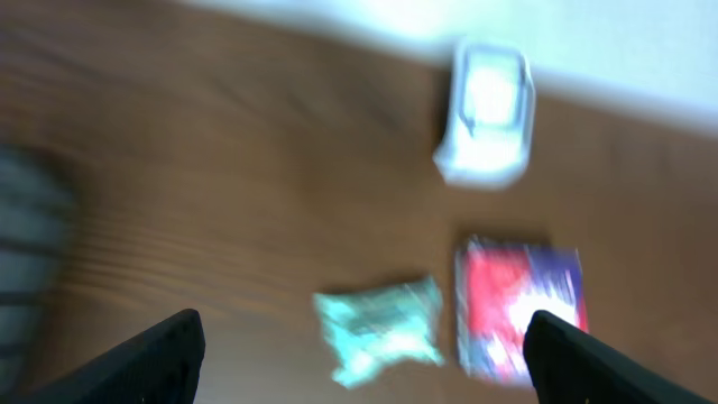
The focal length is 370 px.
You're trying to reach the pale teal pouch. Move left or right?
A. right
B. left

A

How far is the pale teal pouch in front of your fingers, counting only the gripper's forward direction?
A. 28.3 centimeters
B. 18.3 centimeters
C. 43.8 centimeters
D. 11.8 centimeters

B

